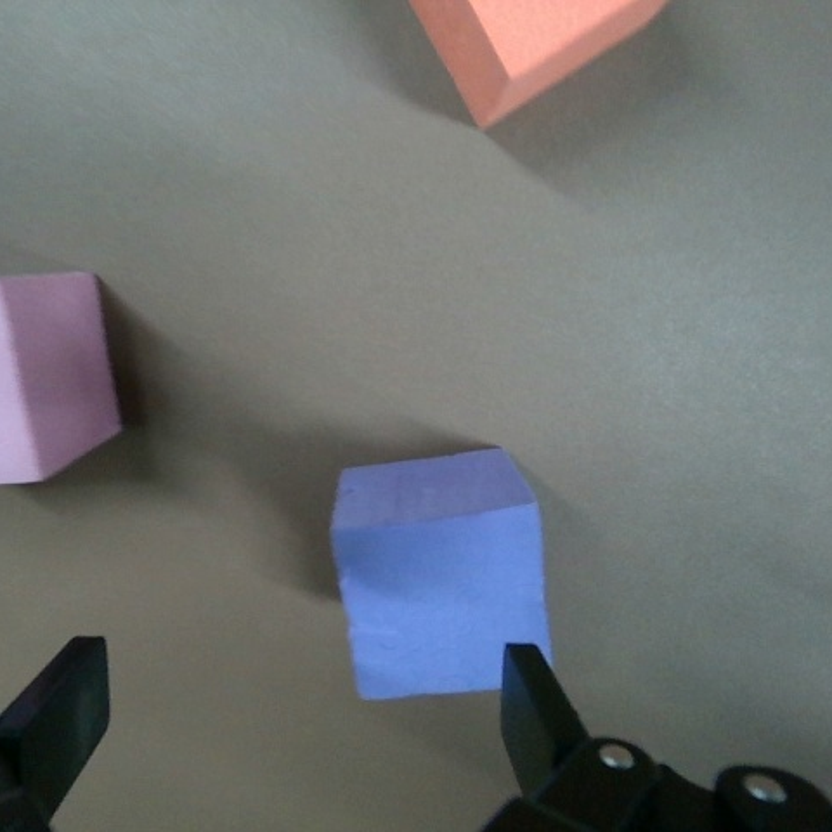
Best lateral move for the gripper to clear the sky-blue block at (437, 538): left.
Gripper direction (vertical, image) to get away from the sky-blue block at (437, 538): down.
